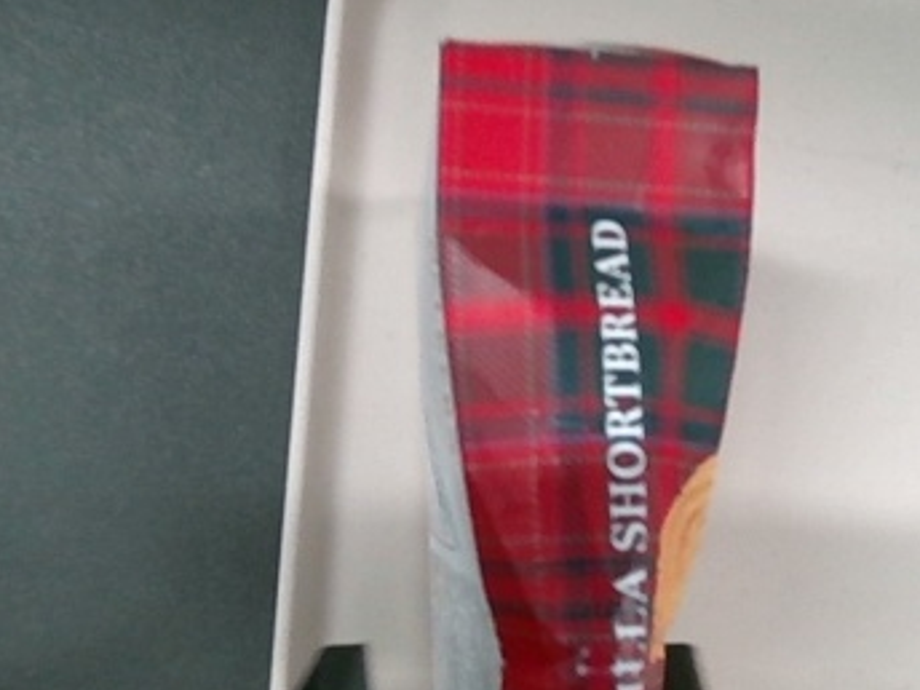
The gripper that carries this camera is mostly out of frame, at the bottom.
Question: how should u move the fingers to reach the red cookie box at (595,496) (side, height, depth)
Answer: 1.4 centimetres to the right, then 4.2 centimetres up, then 3.6 centimetres back.

